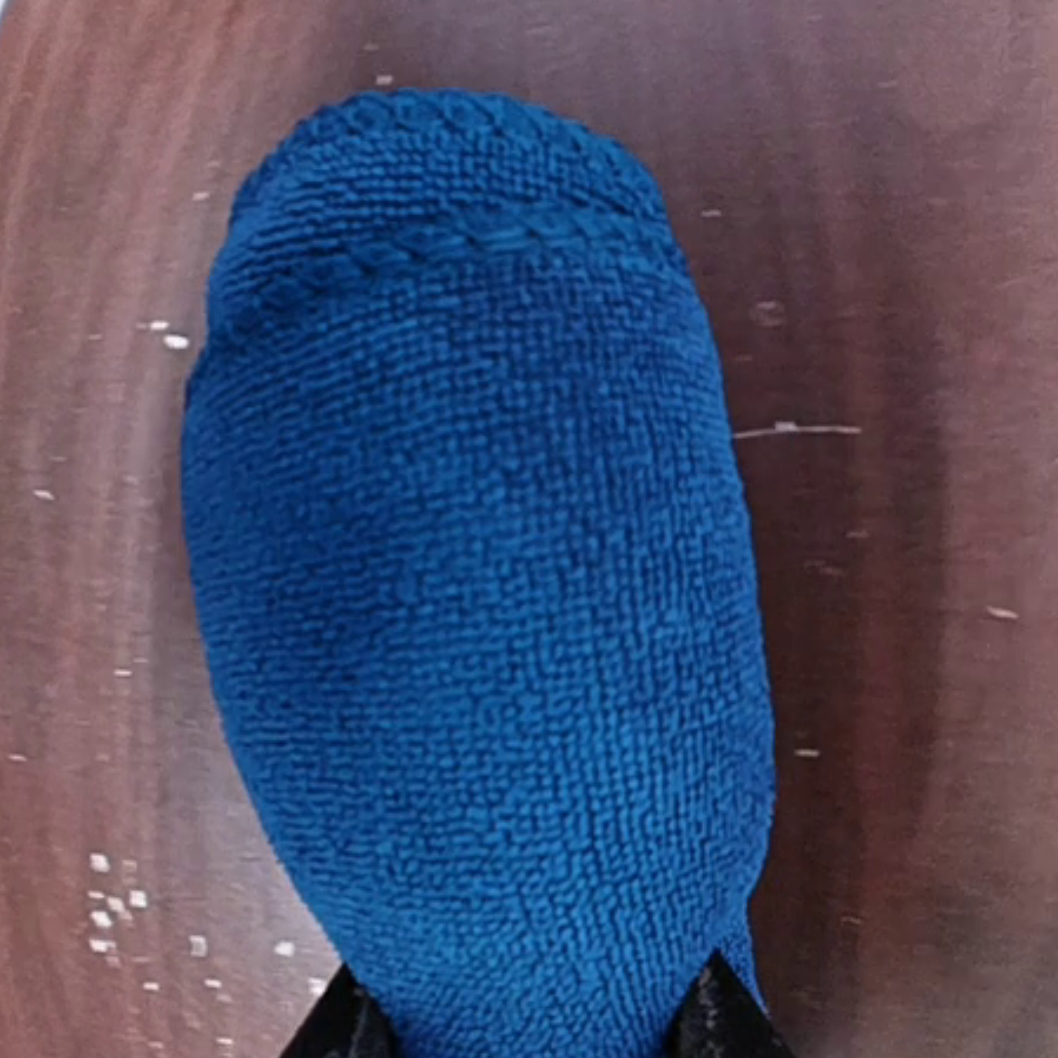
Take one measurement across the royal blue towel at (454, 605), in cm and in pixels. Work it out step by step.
Actual size: about 5.5 cm
Endpoints: (202, 634), (753, 571)
Apparent size = sqrt((753 - 202)^2 + (634 - 571)^2) = 555 px
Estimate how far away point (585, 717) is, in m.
0.064
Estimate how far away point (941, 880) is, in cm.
9.6
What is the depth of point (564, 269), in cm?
6.7
